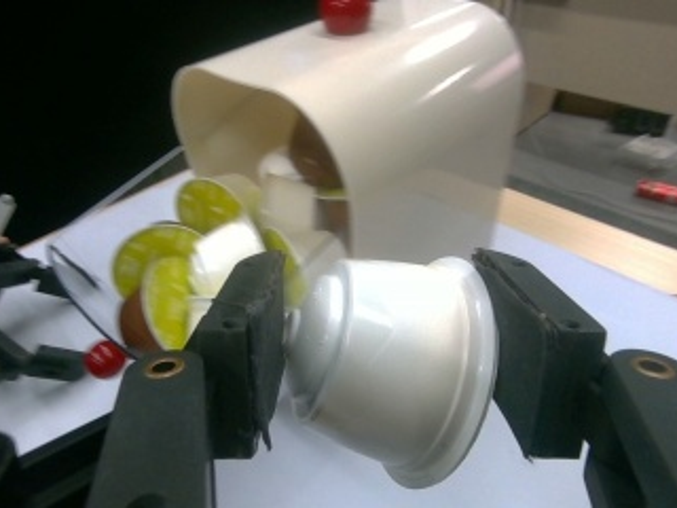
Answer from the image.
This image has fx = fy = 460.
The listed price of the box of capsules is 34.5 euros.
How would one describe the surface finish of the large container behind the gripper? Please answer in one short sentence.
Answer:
The surface is smooth and glossy, with bright streaks of reflected light.
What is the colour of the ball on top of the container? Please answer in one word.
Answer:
Red
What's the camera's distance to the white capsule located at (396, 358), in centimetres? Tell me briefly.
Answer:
From the viewpoint of this photo, the white capsule located at (396, 358) is 8.2 centimetres away.
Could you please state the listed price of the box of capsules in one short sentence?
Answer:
The listed price is 34.5 euros.
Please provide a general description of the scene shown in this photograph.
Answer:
A dark two-jawed gripper holds a capsule above a pale work surface. Behind it, a pile of further capsules lies at the open end of a container resting on its side.
